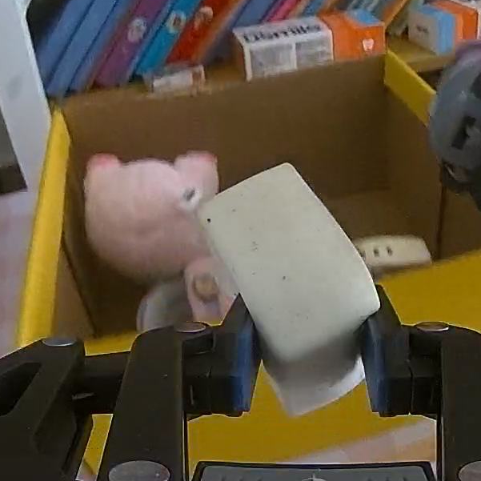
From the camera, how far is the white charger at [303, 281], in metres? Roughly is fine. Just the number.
0.13
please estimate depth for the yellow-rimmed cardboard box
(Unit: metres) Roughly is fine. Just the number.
0.44
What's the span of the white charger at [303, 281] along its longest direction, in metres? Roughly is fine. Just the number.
0.06
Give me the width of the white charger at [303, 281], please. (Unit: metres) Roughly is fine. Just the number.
0.03
